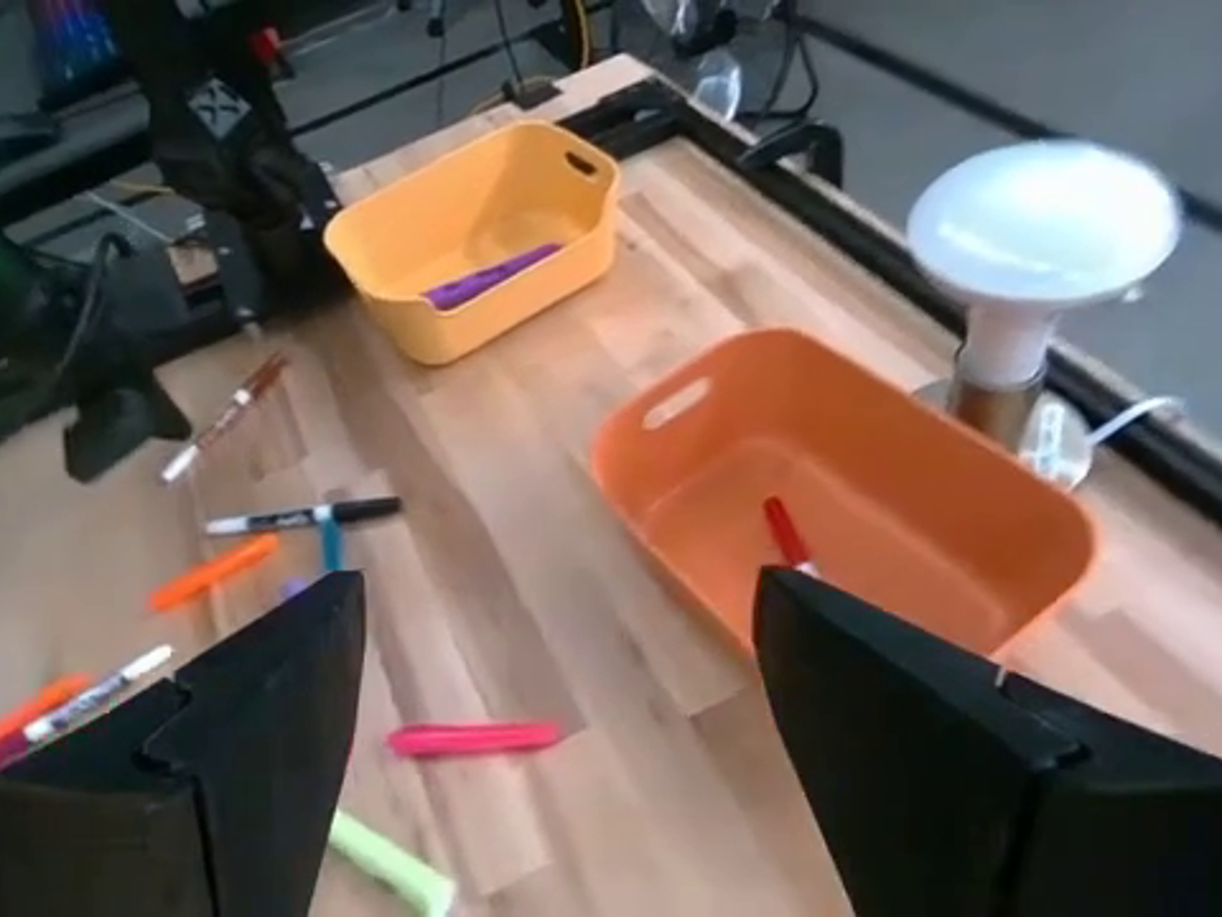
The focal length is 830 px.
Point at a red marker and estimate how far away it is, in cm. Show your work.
Position in the image: (428, 739)
Endpoints: (388, 740), (558, 737)
Size in the image = √((558 - 388)² + (740 - 737)²) = 170 px
Actual size ≈ 8.7 cm
Distance from the camera = focal length · actual size / size in the image = 830 · 8.7 / 170 = 42.5 cm
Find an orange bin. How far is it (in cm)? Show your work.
Position in the image: (943, 533)
Endpoints: (641, 397), (1007, 641)
Size in the image = √((1007 - 641)² + (641 - 397)²) = 440 px
Actual size ≈ 21.0 cm
Distance from the camera = focal length · actual size / size in the image = 830 · 21.0 / 440 = 39.6 cm
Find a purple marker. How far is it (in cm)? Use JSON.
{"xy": [472, 284], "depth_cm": 62.6}
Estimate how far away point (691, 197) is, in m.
0.68
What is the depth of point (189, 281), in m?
0.76
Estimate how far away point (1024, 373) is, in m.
0.39
